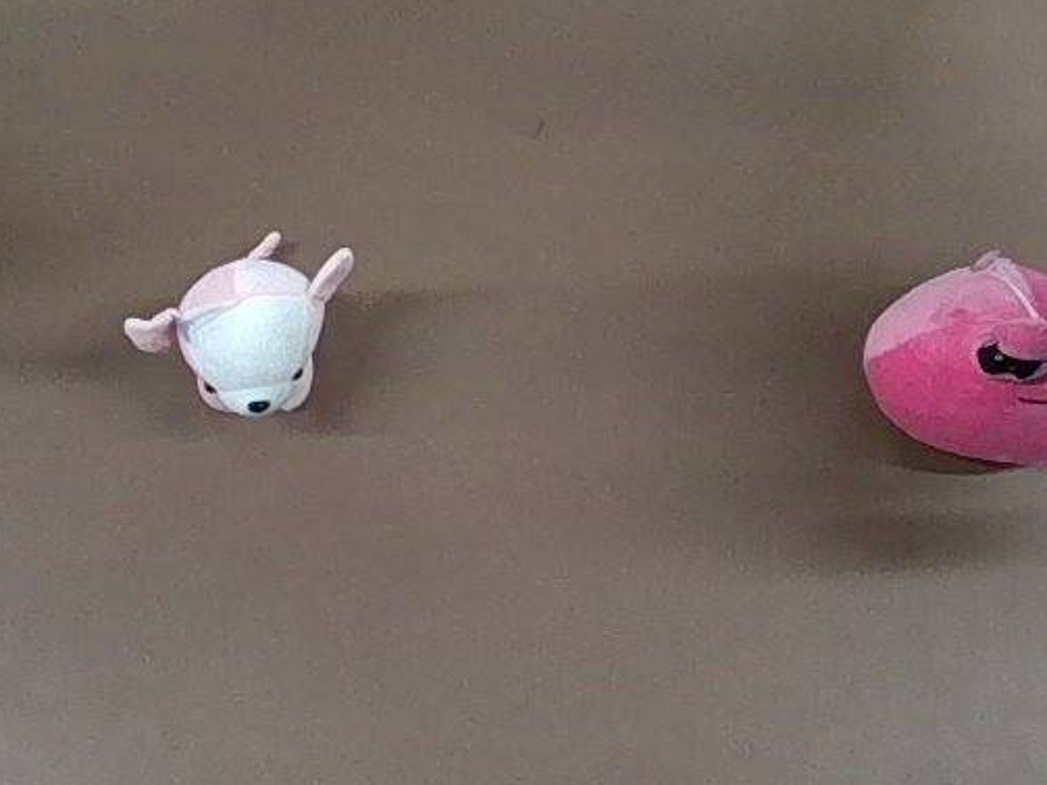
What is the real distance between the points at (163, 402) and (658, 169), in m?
0.47
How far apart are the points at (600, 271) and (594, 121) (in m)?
0.14
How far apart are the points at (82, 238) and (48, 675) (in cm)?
36.0
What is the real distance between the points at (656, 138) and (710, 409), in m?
0.25
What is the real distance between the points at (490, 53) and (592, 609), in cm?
49.3
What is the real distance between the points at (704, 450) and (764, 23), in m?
0.40
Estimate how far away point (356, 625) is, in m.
1.05
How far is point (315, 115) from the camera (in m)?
1.21
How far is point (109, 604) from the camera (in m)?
1.06
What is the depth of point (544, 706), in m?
1.02
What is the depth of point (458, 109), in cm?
120.8
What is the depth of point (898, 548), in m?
1.06
